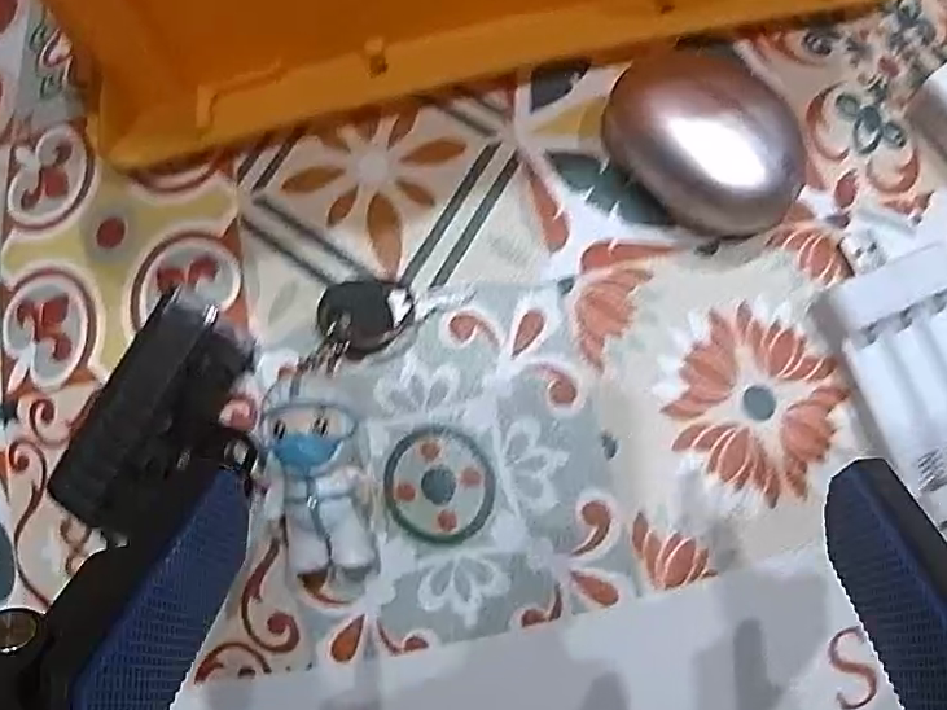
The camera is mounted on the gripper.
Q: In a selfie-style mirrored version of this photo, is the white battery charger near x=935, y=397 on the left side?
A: yes
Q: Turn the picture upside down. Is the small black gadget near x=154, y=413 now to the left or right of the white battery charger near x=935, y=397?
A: right
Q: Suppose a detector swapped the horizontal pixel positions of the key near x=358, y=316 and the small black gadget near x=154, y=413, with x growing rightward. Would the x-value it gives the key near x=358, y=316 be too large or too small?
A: too small
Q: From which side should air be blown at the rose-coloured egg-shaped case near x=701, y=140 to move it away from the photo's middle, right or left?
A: left
